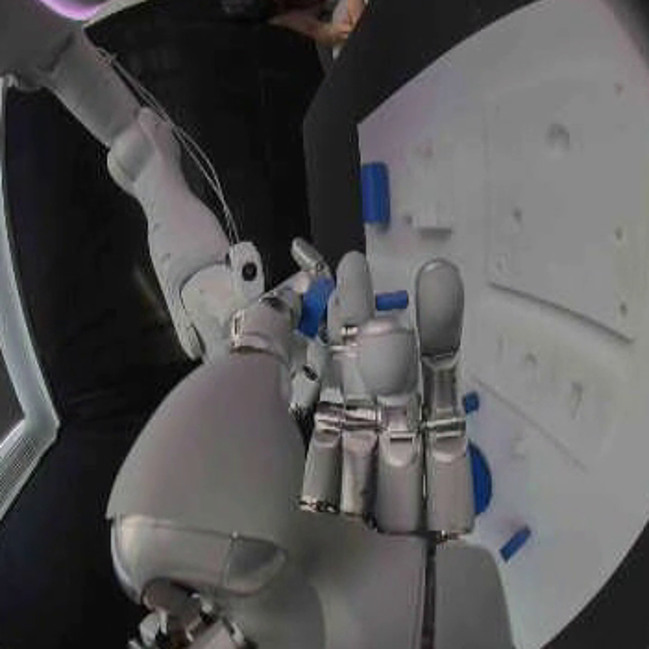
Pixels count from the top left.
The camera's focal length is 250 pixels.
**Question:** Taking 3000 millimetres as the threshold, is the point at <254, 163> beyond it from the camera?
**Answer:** no

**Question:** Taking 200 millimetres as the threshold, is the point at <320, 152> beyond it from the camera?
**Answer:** yes

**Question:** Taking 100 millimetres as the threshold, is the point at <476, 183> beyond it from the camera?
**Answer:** yes

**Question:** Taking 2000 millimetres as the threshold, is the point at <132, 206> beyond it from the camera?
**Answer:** no

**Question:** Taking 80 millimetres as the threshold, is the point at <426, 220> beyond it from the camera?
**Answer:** yes

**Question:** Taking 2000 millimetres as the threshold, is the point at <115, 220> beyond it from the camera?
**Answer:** no

